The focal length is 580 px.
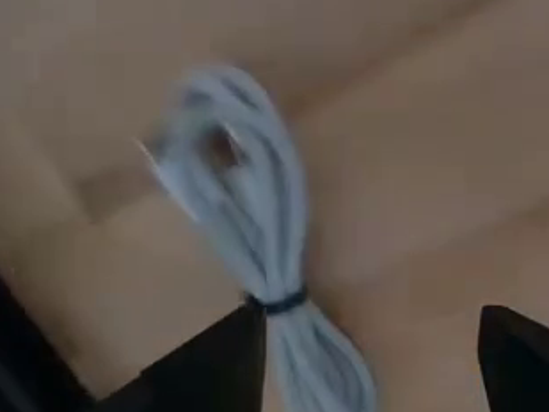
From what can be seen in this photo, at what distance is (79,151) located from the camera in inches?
6.82

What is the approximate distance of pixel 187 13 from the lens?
150 mm

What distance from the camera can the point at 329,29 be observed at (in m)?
0.141

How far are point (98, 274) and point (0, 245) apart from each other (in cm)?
3.4

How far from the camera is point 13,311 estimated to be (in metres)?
0.196

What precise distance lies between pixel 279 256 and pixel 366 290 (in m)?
0.030

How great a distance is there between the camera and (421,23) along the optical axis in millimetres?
134

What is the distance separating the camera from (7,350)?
0.193m

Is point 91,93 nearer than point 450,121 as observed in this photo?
No

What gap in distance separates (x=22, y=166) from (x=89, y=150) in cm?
2.5

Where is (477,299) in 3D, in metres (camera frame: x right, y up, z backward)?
(0.056, -0.026, -0.154)

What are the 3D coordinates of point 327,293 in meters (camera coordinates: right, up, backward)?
(0.016, -0.026, -0.167)

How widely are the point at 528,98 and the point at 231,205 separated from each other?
7.8cm

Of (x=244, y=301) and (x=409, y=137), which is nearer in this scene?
(x=409, y=137)

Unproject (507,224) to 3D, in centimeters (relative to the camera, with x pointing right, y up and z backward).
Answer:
(6.1, -0.5, -14.5)

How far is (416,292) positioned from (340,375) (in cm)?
3.4

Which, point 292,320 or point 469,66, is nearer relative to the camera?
point 469,66

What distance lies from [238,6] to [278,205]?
5.0 cm

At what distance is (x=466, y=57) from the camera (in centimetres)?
13.4

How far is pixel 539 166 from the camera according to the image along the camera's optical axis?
0.138 metres

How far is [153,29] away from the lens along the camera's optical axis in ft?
0.505
